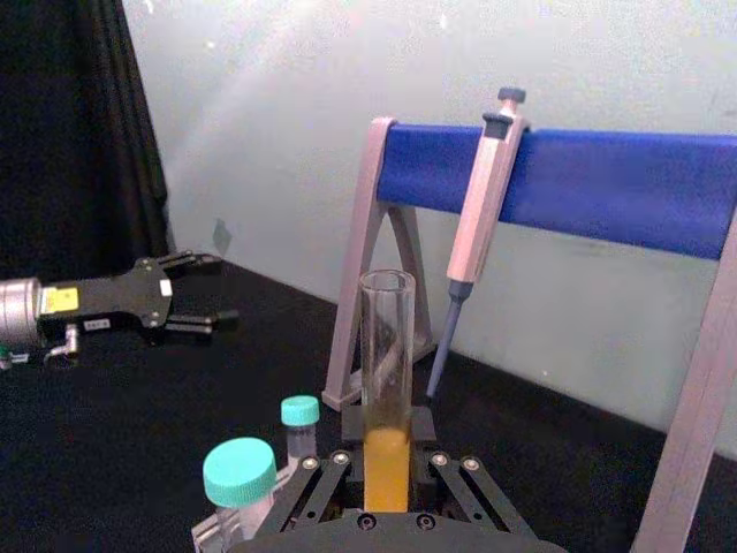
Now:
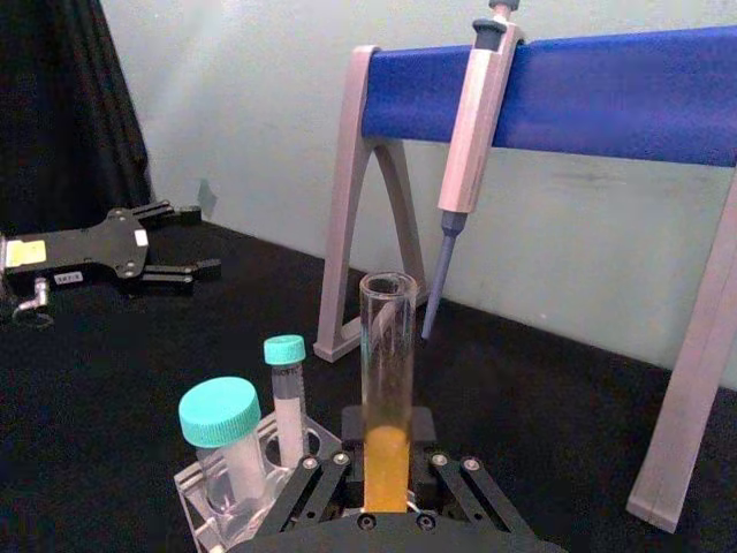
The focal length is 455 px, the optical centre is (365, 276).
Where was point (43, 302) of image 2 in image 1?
[73, 348]
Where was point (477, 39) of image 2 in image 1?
[486, 128]
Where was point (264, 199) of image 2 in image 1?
[278, 243]
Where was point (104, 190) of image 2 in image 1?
[125, 230]
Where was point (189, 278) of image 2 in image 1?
[209, 328]
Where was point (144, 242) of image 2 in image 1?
[168, 292]
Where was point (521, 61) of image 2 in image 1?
[527, 147]
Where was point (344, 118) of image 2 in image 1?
[361, 183]
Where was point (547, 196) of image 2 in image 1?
[550, 260]
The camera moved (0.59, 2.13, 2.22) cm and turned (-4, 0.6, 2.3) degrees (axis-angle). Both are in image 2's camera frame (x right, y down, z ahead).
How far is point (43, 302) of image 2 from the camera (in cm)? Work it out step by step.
Match in image 1: (73, 348)
Lens distortion: small
Corrected for the turn = (73, 348) rotated by (4, -0.6, -2.3) degrees = (72, 328)
Shift in x = 72 - 43 = 29 px
Pixels from centre = 72 - 365 = -293 px
Depth = (focal length * move right - pixels from centre * move ahead) / shift = (455 * 0.59 - (-293) * 2.22) / 29 = (268.45 - (-650.46)) / 29 = 918.91 / 29 = 31.7 cm
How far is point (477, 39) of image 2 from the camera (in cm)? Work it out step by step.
Match in image 1: (486, 128)
Lens distortion: small
Corrected for the turn = (486, 128) rotated by (4, -0.6, -2.3) degrees = (477, 88)
Shift in y = 88 - 39 = 49 px
Pixels from centre = 88 - 276 = -188 px
Depth = (focal length * move down - pixels from centre * move ahead) / shift = (455 * 2.13 - (-188) * 2.22) / 49 = (969.15 - (-417.36)) / 49 = 1386.51 / 49 = 28.3 cm
